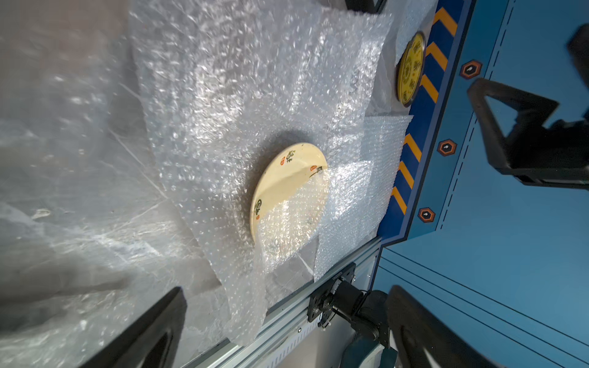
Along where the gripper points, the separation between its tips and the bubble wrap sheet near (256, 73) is 6.5 inches.
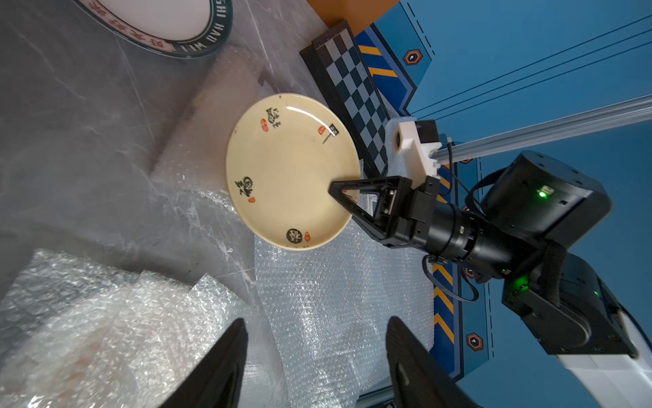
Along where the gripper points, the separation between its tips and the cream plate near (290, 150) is 7.2 inches.
